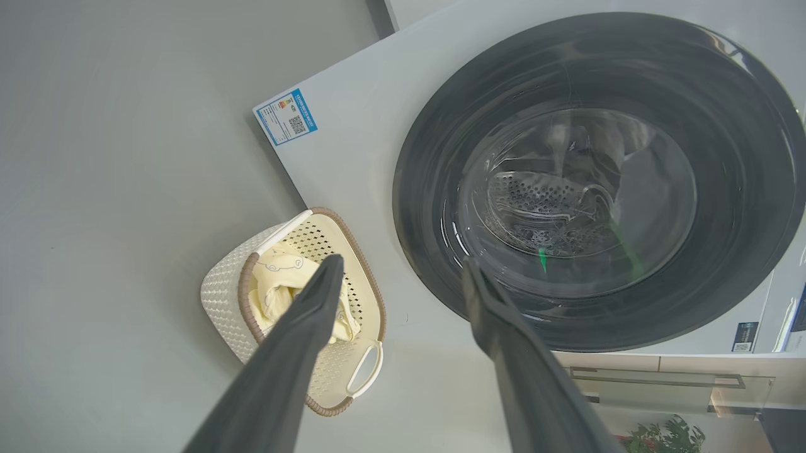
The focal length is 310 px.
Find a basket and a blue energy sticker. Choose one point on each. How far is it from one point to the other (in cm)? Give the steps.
Basket: pixel (315, 233), depth ≈ 51.9 cm
Blue energy sticker: pixel (284, 114), depth ≈ 49.1 cm
Offset across the image ≈ 19.5 cm
Depth offset = 51.9 - 49.1 = 2.8 cm
Straight-line distance = √(offset across the image² + depth offset²) = √(19.5² + 2.8²) = 19.7 cm
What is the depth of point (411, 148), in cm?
42.0
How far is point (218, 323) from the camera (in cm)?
39.6
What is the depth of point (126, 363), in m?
0.342
